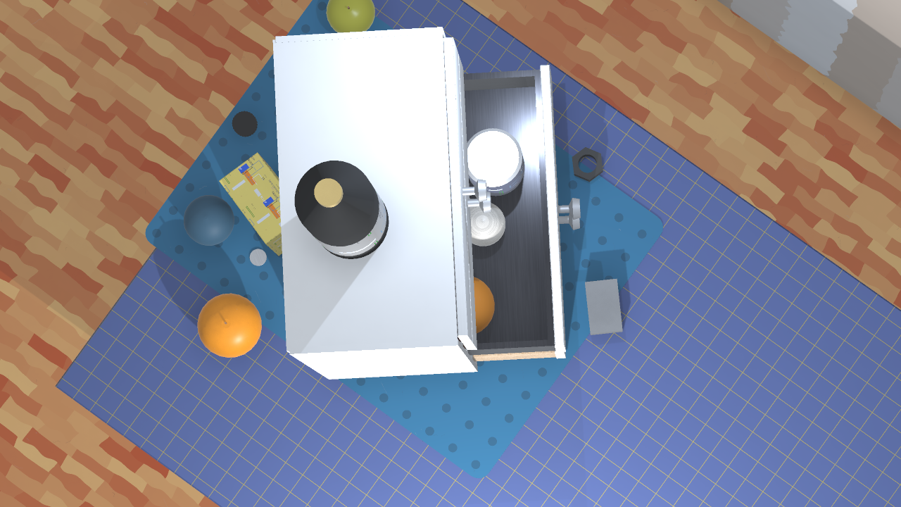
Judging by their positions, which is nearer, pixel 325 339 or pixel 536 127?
pixel 325 339

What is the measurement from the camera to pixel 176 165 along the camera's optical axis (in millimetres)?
5301

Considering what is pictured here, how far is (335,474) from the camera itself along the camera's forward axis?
447.1 cm

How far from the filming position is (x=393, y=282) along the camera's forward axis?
3963 millimetres

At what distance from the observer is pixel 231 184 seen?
434.5 centimetres

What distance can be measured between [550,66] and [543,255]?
30.0 centimetres

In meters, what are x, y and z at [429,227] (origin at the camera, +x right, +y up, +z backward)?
(-0.025, 0.031, -3.967)

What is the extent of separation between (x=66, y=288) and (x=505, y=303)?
1165 millimetres

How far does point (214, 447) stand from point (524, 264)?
493mm

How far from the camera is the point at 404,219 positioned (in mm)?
3969

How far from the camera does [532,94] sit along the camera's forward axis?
4362 millimetres

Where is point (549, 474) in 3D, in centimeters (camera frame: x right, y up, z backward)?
(13.0, -28.9, -445.6)

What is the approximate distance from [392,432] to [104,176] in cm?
101.8

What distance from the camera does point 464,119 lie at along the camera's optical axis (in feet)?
13.81

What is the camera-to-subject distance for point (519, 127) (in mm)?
4359

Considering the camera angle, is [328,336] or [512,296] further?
[512,296]

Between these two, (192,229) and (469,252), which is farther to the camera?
(192,229)

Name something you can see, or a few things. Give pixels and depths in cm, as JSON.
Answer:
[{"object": "ball", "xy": [486, 225], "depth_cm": 429.3}, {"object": "box", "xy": [257, 198], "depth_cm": 434.2}]
